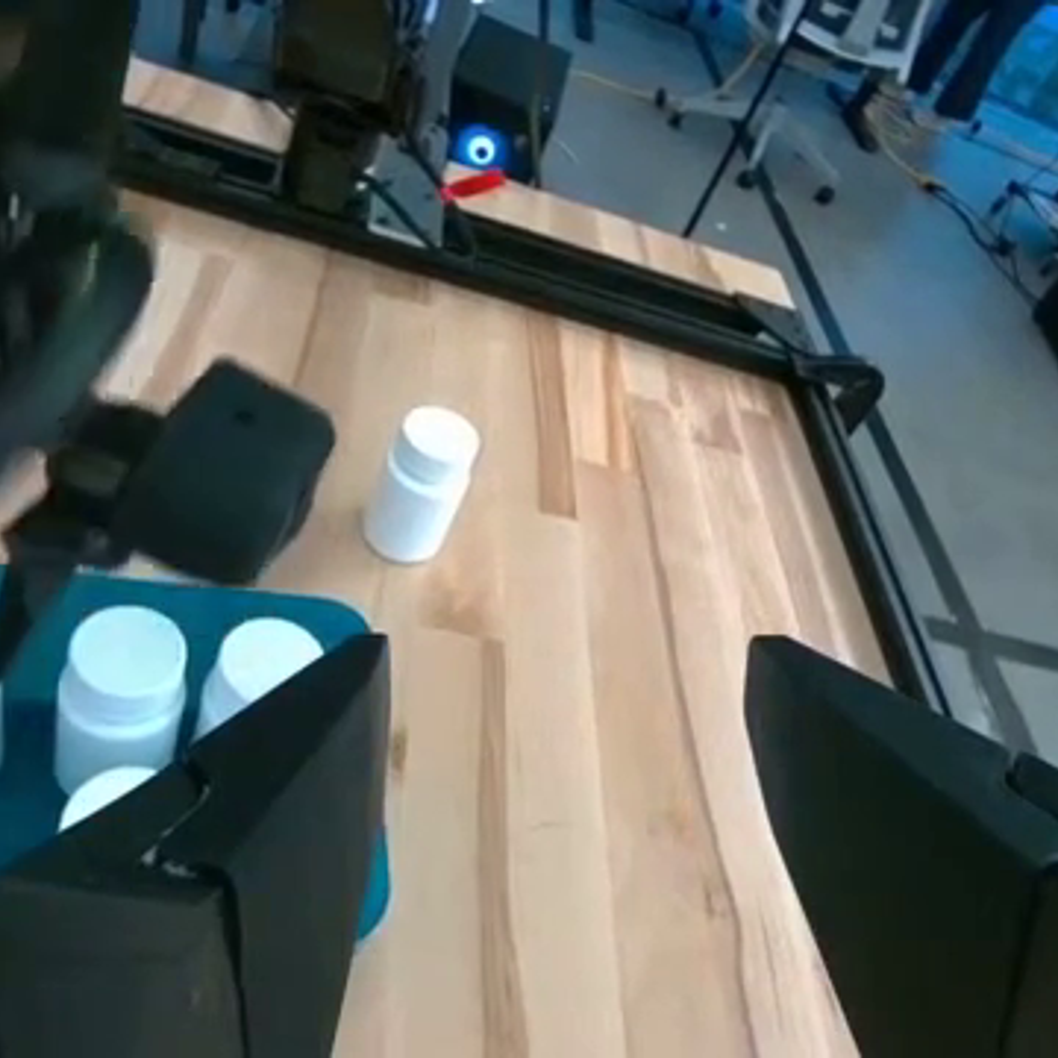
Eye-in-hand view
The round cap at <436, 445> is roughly 36mm across.
